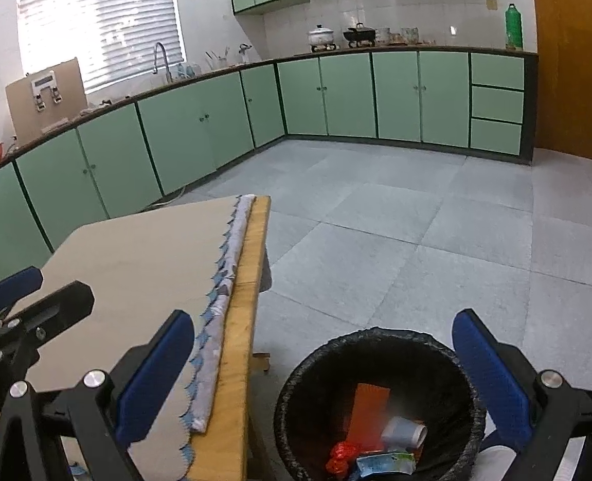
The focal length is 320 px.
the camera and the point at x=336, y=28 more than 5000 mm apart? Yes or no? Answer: no
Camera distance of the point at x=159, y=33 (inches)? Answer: About 79.4 in.
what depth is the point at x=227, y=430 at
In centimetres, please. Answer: I'd say 25.8 cm.
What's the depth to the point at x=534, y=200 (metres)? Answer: It's about 1.295 m away.
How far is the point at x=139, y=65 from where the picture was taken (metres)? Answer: About 1.994 m.
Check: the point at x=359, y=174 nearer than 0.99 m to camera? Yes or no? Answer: no
